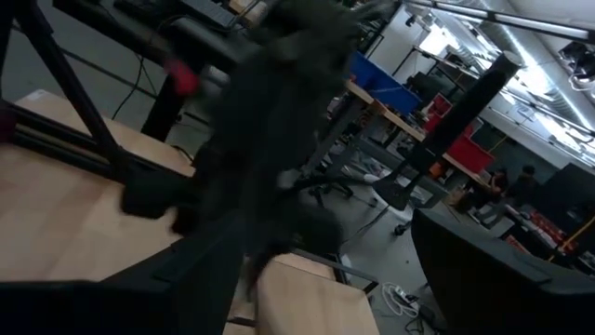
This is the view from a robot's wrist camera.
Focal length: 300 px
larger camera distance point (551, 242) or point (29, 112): Point (551, 242)
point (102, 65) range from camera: 2.349 metres
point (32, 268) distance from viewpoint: 0.373 metres
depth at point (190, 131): 2.255 metres
